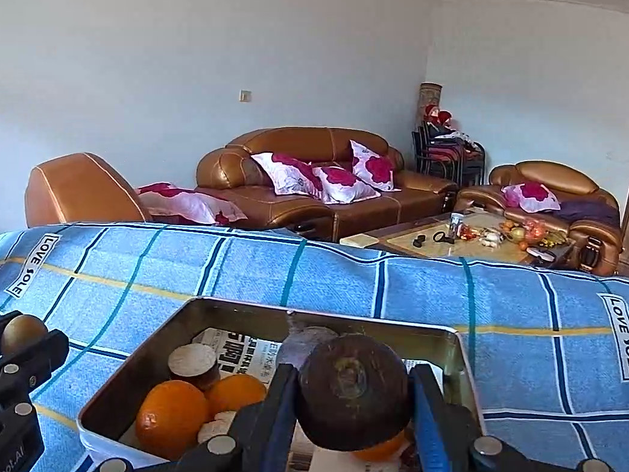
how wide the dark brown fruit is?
Close to 0.034 metres.
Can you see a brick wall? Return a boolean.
false
